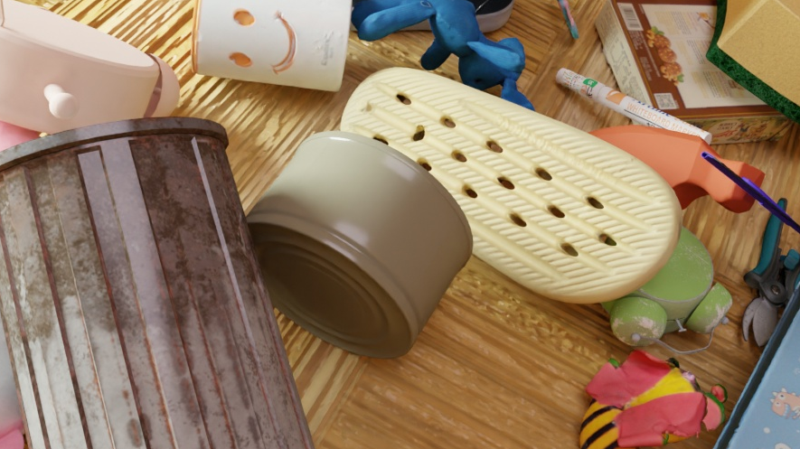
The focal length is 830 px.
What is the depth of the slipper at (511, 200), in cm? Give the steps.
Edges: (346, 103), (666, 262)
Actual size parallel to the image plane ≈ 25.7 cm
Size in the image = √((666 - 346)² + (262 - 103)²) = 357 px
Distance from the camera = focal length · actual size / size in the image = 830 · 25.7 / 357 = 59.8 cm
